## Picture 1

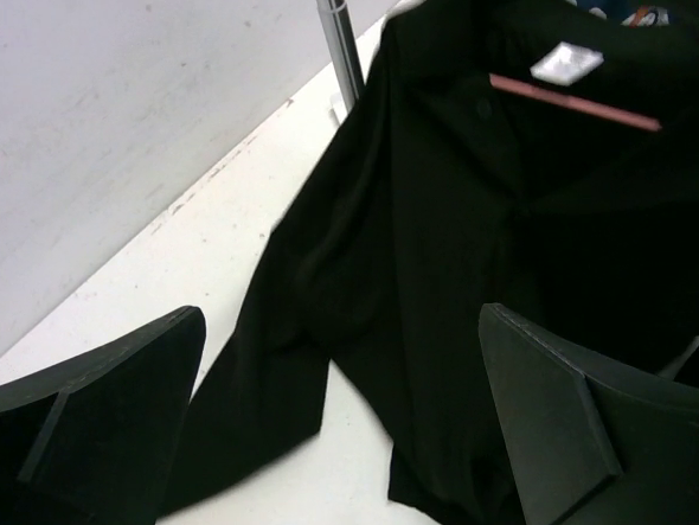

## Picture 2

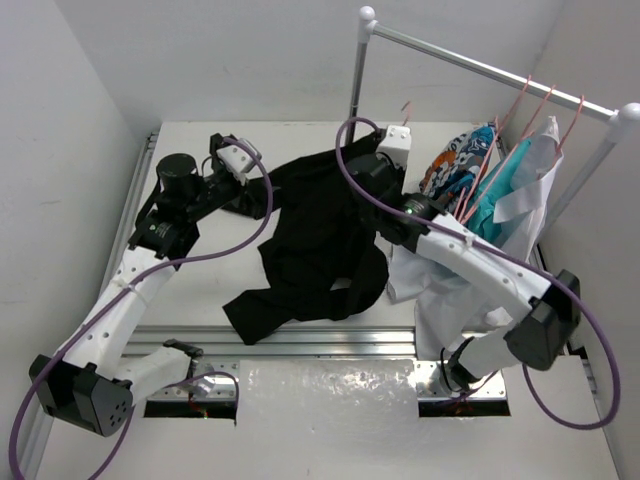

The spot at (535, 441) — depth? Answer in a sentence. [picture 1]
From the lens, the spot at (535, 441) is about 10.3cm away.

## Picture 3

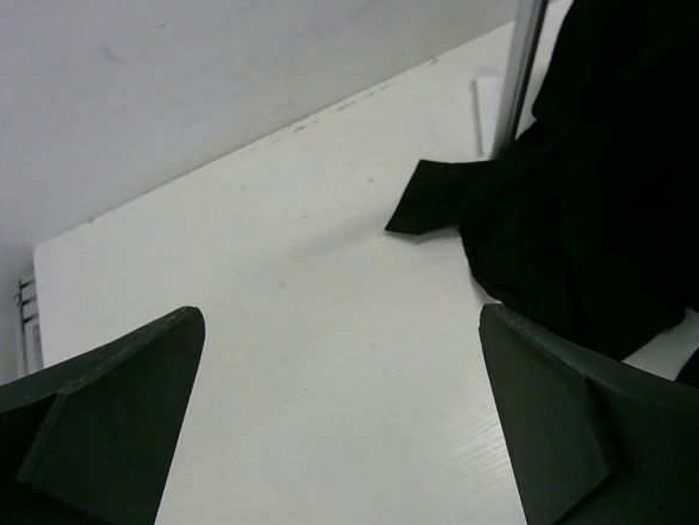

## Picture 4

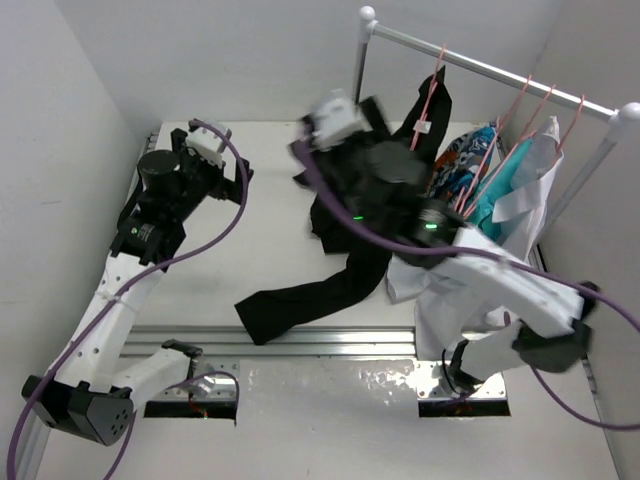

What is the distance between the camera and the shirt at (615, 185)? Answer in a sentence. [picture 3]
The depth at the shirt at (615, 185) is 48.2cm.

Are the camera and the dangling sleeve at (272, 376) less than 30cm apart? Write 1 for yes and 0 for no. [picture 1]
0

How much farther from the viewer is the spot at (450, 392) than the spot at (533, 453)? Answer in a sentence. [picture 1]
The distance from the camera to the spot at (450, 392) exceeds that to the spot at (533, 453) by 28.6cm.

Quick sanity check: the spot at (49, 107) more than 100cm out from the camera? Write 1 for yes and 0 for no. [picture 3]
0

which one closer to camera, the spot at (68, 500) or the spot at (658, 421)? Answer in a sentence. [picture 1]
Of the spot at (68, 500) and the spot at (658, 421), the camera is closer to the spot at (658, 421).

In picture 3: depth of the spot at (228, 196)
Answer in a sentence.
The spot at (228, 196) sits 63.5cm from the camera.

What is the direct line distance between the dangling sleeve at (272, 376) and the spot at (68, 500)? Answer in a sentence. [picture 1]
From the dangling sleeve at (272, 376) to the spot at (68, 500) it is 40.7cm.

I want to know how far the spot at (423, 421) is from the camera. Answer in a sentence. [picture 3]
Along the camera's viewing axis, the spot at (423, 421) is 45.4cm out.

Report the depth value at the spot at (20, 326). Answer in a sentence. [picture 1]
The range from the camera to the spot at (20, 326) is 59.5cm.

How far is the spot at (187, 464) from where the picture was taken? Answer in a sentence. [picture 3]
The distance between the lens and the spot at (187, 464) is 47.5cm.

